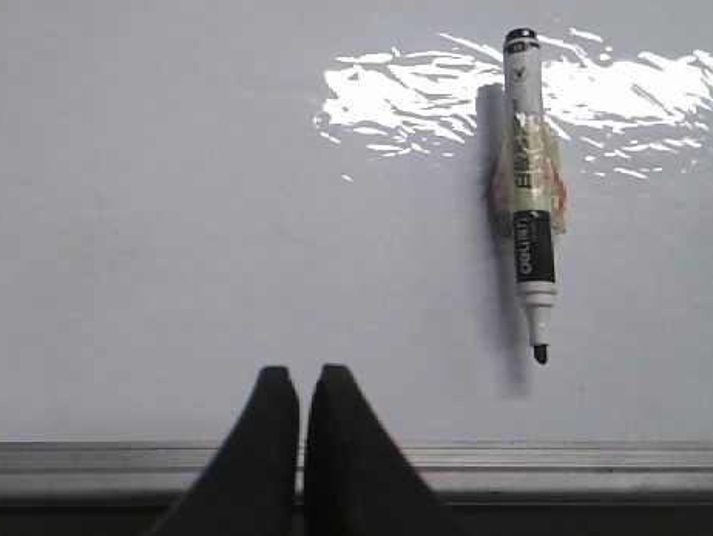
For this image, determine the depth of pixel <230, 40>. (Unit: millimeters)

329 mm

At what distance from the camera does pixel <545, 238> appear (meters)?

0.297 m

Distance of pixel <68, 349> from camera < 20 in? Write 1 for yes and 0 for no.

1

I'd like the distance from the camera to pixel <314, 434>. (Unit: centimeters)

9.8 cm

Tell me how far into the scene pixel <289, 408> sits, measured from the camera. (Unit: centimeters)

9.9 cm

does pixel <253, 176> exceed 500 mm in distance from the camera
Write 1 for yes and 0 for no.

0

